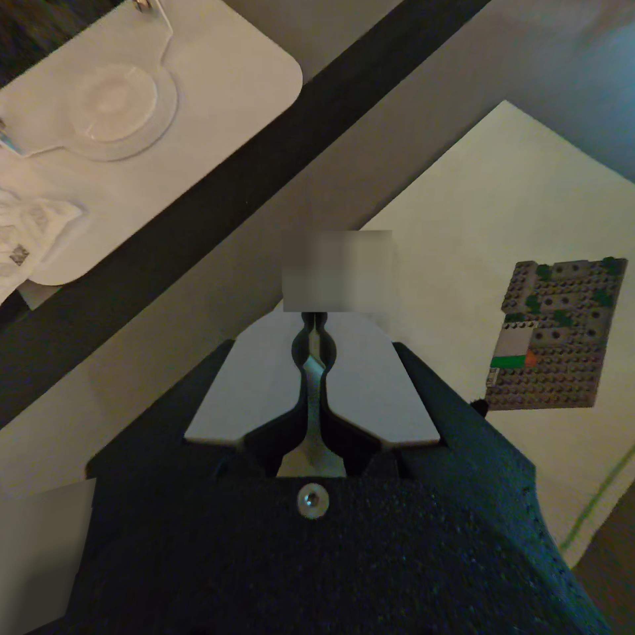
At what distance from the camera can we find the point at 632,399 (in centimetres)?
13.0

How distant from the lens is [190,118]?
182 mm

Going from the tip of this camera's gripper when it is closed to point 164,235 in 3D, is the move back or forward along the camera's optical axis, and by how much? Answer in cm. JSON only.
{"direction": "forward", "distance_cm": 2.5}

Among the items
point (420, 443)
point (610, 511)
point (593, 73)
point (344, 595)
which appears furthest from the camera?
point (593, 73)

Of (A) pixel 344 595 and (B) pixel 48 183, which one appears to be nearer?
(A) pixel 344 595

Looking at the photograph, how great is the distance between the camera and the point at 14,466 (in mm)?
147

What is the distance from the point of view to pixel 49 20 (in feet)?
3.940

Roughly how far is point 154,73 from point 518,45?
0.249m

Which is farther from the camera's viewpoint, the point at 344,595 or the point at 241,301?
the point at 241,301

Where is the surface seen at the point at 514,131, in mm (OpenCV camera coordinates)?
(121, -114, 164)

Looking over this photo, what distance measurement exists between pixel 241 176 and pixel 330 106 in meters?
0.077

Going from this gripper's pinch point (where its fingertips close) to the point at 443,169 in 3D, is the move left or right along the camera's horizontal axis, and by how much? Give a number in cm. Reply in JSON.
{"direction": "right", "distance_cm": 7.8}

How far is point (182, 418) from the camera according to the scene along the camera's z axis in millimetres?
68

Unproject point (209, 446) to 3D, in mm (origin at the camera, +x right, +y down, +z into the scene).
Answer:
(-25, 30, 62)

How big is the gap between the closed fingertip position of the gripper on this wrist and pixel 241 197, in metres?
0.087

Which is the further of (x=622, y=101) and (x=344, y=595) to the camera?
(x=622, y=101)

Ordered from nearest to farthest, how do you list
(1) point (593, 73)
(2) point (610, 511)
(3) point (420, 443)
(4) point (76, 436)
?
(3) point (420, 443) < (2) point (610, 511) < (4) point (76, 436) < (1) point (593, 73)

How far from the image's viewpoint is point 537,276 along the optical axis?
145 millimetres

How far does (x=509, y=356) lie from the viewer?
0.138 meters

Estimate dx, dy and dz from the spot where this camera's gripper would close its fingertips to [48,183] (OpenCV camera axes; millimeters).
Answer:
(-177, -80, 33)

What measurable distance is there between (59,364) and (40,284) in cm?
5.4

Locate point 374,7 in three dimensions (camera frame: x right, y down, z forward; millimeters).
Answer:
(41, -225, 194)

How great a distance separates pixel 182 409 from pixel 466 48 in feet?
0.893

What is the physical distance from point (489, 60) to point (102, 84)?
10.39 inches

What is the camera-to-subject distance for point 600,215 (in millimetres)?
150

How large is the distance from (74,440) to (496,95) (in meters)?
0.329

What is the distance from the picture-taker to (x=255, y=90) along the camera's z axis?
183 mm
